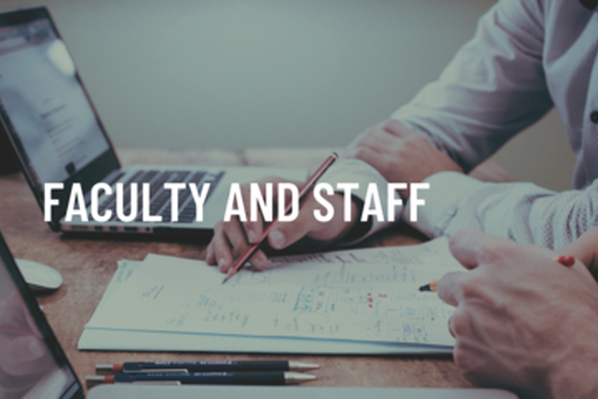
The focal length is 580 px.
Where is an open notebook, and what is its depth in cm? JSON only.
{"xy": [281, 306], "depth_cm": 39.4}
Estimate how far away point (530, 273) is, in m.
0.34
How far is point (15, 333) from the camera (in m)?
0.29
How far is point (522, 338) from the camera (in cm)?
33.2
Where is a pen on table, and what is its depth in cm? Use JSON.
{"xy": [205, 378], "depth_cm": 32.9}
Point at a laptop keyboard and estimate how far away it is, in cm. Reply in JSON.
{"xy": [160, 193], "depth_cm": 58.2}
